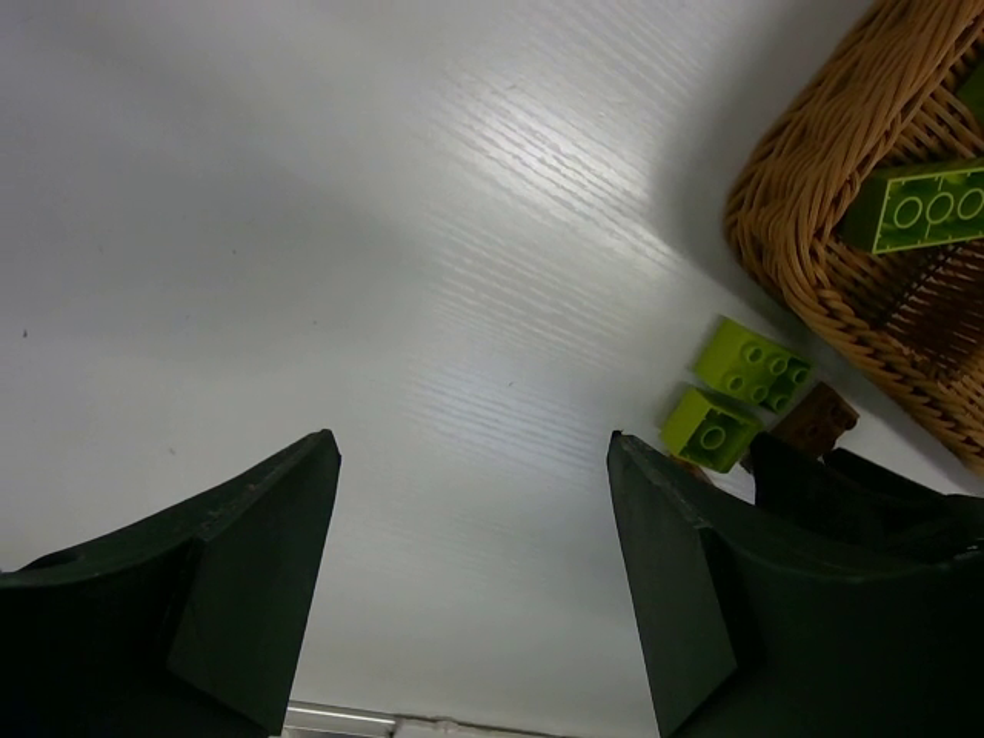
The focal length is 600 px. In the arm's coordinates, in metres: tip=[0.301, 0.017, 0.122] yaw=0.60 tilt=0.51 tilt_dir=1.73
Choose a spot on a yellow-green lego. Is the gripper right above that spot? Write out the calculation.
Yellow-green lego: pixel (709, 434)
Going straight down, the gripper lands at: (416, 305)
Gap right in the picture: about 0.143 m
Gap up in the picture: about -0.076 m
Picture right, in the arm's axes = (cos(yaw), sin(yaw)) = (cos(0.60), sin(0.60)) = (0.825, 0.565)
Picture up, in the arm's axes = (-sin(yaw), cos(yaw)) = (-0.565, 0.825)
Move = gap right * picture right + gap up * picture up = 0.143 * (0.825, 0.565) + (-0.076) * (-0.565, 0.825) = (0.161, 0.018) m
Goal = tip + move = (0.301, 0.017) + (0.161, 0.018) = (0.462, 0.035) m
Length of the move = sqrt(0.161^2 + 0.018^2) = 0.162 m
Lined up (within 0.02 m)? 0.162 >= 0.02, so no
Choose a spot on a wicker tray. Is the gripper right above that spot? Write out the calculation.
Wicker tray: pixel (883, 106)
Going straight down, the gripper lands at: (416, 305)
Gap right in the picture: about 0.150 m
Gap up in the picture: about 0.076 m
Picture right, in the arm's axes = (cos(yaw), sin(yaw)) = (cos(0.60), sin(0.60)) = (0.825, 0.565)
Picture up, in the arm's axes = (-sin(yaw), cos(yaw)) = (-0.565, 0.825)
Move = gap right * picture right + gap up * picture up = 0.150 * (0.825, 0.565) + 0.076 * (-0.565, 0.825) = (0.081, 0.147) m
Goal = tip + move = (0.301, 0.017) + (0.081, 0.147) = (0.382, 0.164) m
Length of the move = sqrt(0.081^2 + 0.147^2) = 0.168 m
Lined up (within 0.02 m)? 0.168 >= 0.02, so no
